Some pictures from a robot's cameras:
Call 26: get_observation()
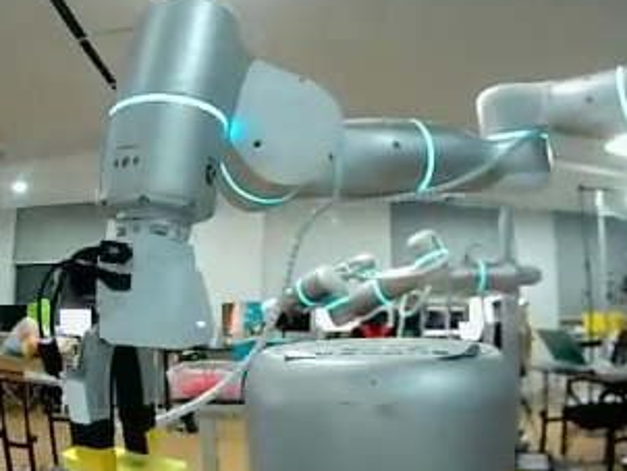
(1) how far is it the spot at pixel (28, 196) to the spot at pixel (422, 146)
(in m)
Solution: 5.70 m
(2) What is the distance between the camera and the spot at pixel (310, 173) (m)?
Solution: 0.39 m
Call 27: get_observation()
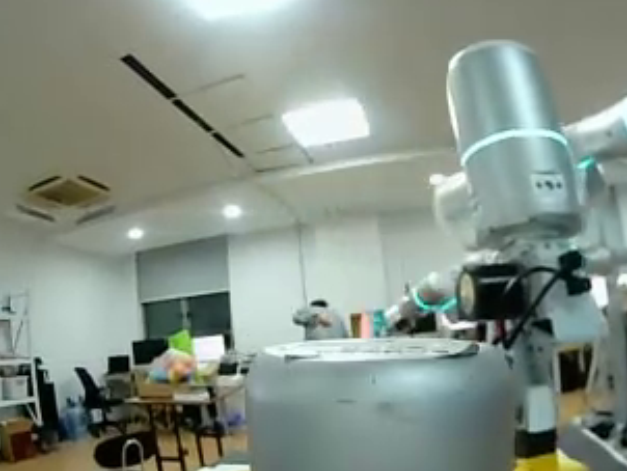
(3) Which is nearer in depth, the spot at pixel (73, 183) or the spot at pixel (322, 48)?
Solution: the spot at pixel (322, 48)
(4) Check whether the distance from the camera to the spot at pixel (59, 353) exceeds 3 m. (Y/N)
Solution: Y
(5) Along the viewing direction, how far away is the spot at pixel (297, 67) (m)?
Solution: 2.66 m
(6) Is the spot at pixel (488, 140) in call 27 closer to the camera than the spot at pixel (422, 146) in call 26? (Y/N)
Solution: Y
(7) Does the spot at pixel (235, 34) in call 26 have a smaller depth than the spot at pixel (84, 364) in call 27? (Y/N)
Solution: Y
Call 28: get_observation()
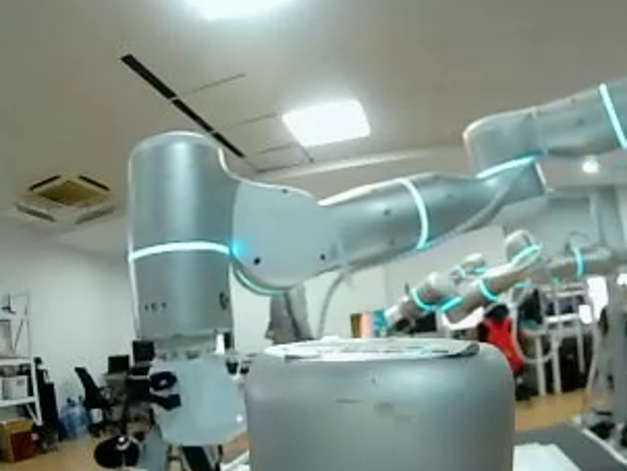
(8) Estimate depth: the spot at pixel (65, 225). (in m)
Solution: 4.71 m
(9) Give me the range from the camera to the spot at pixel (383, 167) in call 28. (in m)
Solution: 4.21 m
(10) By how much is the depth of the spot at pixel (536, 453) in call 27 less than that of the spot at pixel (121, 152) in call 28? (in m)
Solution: 3.17 m
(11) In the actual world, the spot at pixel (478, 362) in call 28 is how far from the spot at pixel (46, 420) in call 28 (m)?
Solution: 5.40 m
